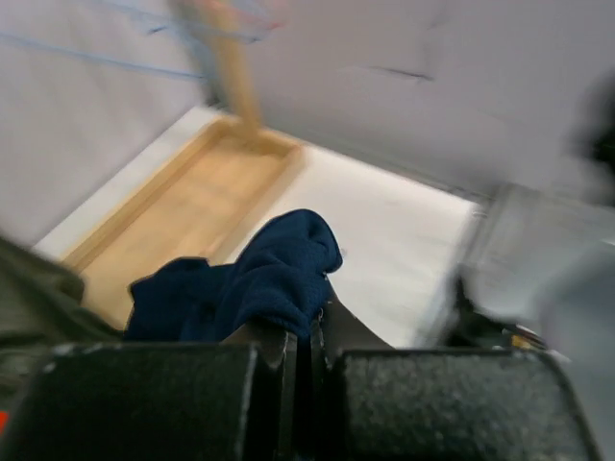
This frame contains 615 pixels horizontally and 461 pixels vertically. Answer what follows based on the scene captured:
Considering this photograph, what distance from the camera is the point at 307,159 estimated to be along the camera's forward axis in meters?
0.752

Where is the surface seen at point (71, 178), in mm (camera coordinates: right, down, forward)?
(-476, -100, 747)

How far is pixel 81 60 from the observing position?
0.674 metres

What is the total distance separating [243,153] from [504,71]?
49.7 cm

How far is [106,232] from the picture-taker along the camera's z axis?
690mm

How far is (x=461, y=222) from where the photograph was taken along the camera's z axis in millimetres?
649

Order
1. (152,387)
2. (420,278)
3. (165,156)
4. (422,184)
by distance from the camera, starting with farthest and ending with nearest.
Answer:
(165,156) → (422,184) → (420,278) → (152,387)

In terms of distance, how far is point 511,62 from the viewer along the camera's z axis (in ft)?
1.754

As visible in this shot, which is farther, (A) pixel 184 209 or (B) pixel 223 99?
(B) pixel 223 99

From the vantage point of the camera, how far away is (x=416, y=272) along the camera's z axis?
1.983ft

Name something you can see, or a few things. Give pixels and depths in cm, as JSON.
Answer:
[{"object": "navy shorts", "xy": [264, 279], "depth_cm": 10.8}]

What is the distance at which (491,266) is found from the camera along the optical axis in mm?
424

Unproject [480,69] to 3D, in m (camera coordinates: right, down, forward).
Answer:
(0.260, -0.241, 0.567)

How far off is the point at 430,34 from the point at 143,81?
1.901 feet

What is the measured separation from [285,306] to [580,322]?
1.978 feet

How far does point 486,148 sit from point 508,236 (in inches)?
6.34

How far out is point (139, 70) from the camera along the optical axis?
2.547 feet

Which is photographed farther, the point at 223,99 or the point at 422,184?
the point at 223,99
